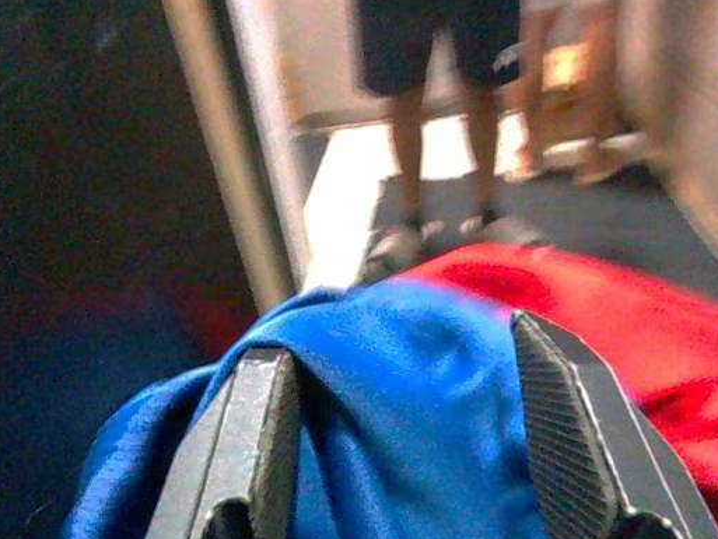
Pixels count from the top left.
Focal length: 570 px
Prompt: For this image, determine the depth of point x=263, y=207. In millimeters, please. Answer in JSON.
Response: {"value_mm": 1014}

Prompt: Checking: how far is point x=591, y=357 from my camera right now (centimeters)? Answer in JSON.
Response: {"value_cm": 9.0}

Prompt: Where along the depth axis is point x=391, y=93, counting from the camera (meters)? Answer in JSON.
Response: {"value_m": 1.144}

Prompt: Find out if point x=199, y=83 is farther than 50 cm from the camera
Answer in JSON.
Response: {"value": true}

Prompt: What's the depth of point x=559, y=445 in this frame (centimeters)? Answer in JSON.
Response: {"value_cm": 8.6}

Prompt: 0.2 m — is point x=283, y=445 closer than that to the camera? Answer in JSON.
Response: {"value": true}

